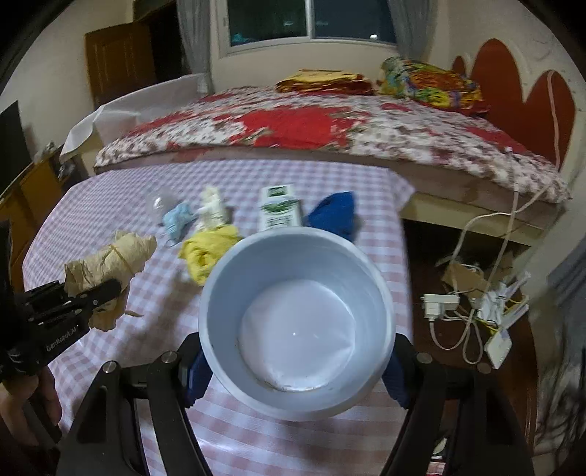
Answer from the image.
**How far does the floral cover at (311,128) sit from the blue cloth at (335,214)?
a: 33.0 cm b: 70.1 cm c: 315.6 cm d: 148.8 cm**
a

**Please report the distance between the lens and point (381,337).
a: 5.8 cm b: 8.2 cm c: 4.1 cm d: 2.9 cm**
b

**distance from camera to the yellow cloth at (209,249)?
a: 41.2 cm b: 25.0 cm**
b

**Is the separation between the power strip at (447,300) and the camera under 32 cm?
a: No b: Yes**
a

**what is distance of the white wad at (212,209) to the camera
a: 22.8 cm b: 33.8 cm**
b

